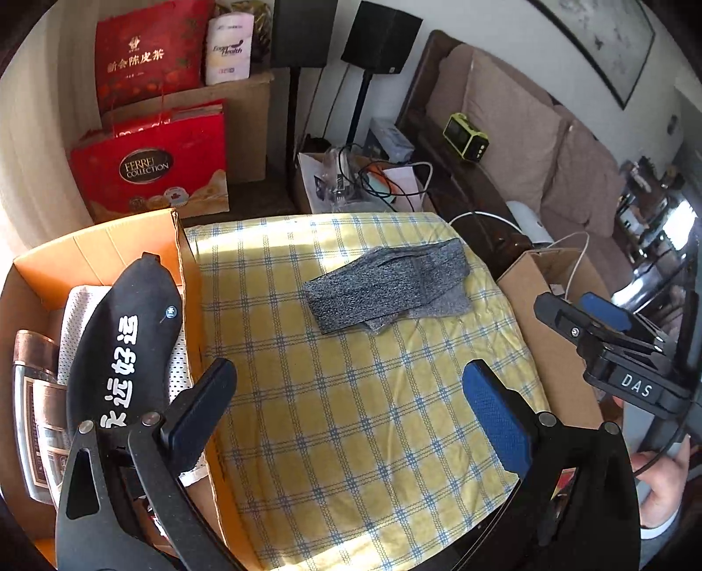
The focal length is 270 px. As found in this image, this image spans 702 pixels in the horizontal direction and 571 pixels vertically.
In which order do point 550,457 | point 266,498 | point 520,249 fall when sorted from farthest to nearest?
point 520,249 > point 266,498 > point 550,457

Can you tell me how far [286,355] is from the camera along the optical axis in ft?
0.766

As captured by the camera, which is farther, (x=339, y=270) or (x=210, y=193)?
(x=210, y=193)

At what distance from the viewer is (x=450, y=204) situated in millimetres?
626

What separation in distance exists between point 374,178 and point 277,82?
430 millimetres

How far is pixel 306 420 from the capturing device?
0.671ft

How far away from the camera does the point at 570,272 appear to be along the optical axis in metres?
0.423

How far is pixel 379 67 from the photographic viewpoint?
0.573 metres

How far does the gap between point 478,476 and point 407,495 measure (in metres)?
0.079

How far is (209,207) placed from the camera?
1.672ft

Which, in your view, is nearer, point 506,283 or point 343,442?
point 343,442

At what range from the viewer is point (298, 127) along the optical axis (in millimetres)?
818

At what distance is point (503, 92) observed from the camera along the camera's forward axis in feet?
2.029

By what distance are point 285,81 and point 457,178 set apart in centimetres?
56.2

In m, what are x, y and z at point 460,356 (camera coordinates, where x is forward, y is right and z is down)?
(0.272, 0.123, 0.080)

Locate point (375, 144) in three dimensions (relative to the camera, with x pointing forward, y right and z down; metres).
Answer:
(0.884, 0.097, -0.501)

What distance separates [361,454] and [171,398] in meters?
0.157
